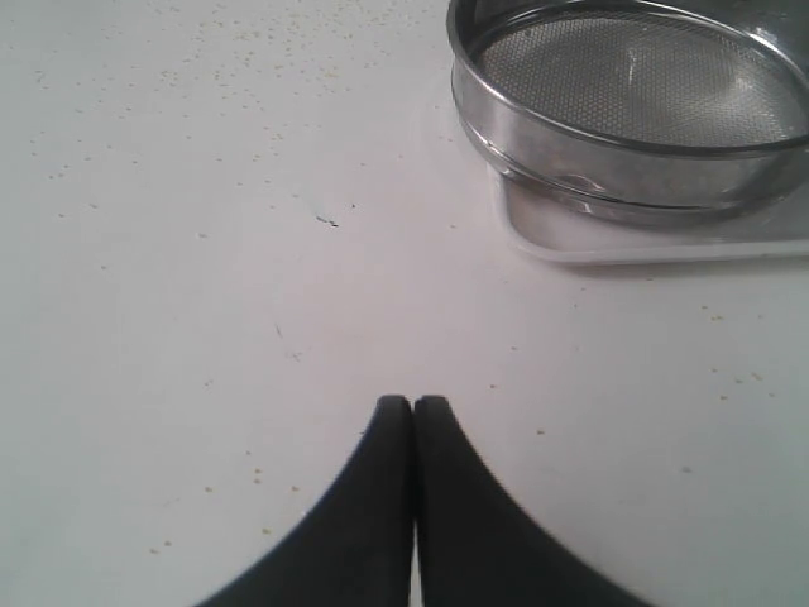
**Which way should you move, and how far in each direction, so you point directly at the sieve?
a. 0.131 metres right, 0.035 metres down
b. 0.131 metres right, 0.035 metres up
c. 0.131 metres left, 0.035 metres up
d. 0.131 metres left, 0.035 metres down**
b

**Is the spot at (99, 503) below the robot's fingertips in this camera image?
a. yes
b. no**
a

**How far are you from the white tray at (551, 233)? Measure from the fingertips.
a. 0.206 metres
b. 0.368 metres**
a

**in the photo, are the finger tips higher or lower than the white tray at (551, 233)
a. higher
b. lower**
b

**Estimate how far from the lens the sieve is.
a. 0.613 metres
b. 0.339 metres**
b

